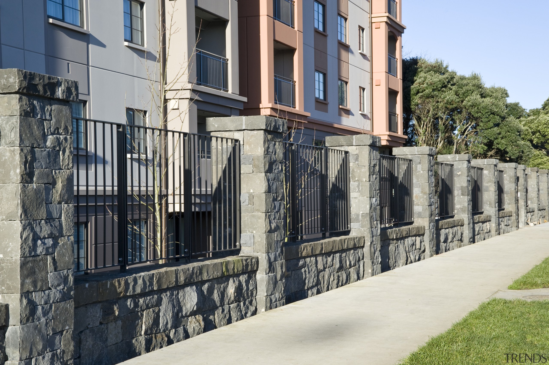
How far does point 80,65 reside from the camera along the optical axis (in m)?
12.8

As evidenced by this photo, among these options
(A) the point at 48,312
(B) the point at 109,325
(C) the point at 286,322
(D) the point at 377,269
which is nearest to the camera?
(A) the point at 48,312

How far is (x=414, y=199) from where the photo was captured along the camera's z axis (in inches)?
572

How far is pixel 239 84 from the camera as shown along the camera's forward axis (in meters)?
19.2

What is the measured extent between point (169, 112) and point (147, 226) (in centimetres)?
764

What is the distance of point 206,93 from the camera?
1583cm

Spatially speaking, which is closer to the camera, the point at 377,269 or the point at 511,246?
the point at 377,269

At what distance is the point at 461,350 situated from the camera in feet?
18.4

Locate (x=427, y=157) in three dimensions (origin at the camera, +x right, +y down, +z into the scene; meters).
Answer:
(3.92, -0.64, 14.41)

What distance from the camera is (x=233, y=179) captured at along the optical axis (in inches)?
309

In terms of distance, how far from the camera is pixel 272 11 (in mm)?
19250

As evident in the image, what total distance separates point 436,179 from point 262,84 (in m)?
6.77

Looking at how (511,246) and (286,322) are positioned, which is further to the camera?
(511,246)

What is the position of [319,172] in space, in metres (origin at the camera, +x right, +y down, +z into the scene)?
(0.80, -0.18, 10.02)

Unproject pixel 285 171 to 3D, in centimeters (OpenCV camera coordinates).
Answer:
(18, -17, 909)

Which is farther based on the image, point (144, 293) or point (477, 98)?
point (477, 98)

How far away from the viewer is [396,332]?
21.8 ft

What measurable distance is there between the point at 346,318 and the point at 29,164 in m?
4.60

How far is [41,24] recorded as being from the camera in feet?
38.8

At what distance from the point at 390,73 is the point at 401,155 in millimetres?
14707

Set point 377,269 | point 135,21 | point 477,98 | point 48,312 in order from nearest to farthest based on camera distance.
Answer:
1. point 48,312
2. point 377,269
3. point 135,21
4. point 477,98

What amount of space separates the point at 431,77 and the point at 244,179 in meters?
28.5

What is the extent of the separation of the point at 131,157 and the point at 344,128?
18.7 metres
